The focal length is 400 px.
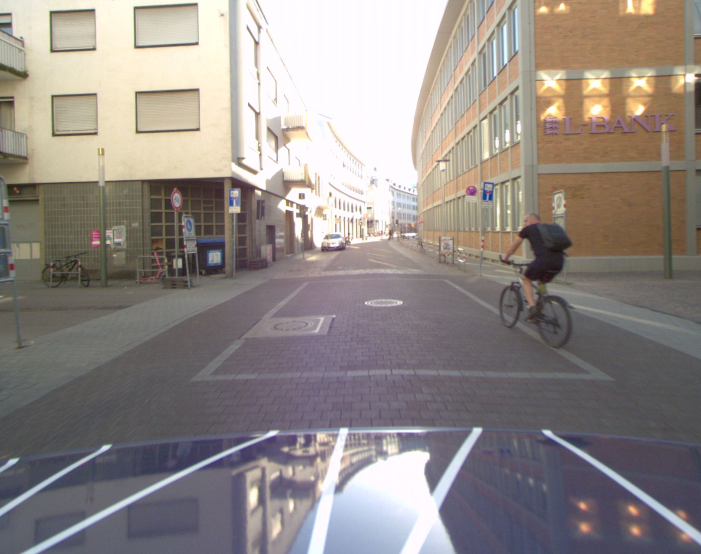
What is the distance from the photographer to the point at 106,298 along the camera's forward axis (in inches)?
439

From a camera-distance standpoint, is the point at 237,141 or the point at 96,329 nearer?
the point at 96,329

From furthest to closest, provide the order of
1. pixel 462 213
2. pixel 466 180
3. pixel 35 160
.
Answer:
pixel 462 213 > pixel 466 180 > pixel 35 160

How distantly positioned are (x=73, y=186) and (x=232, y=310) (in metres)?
9.92

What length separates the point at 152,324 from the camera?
787 cm

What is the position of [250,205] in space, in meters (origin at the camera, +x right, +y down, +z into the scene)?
(-4.39, -3.15, 16.95)

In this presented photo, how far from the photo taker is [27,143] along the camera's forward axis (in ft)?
45.4

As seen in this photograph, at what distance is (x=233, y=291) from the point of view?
473 inches

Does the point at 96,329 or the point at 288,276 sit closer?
the point at 96,329

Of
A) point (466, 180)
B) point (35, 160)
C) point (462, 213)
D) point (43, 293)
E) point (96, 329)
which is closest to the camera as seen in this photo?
point (96, 329)

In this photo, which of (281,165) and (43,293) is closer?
(43,293)

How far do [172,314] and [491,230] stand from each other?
1361cm

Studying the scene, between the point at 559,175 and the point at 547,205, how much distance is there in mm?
1076

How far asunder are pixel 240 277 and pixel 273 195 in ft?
21.8

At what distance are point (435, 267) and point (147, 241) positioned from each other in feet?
39.1

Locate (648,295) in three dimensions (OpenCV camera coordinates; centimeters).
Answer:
(732, 41, 997)

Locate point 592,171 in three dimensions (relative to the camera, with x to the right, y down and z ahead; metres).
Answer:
(8.19, -3.60, 13.21)

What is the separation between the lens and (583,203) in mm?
13405

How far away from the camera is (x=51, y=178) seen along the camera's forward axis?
14.0 meters

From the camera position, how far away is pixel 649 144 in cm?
1305

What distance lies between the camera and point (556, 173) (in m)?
13.2

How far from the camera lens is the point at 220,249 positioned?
1516cm

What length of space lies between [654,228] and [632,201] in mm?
1189
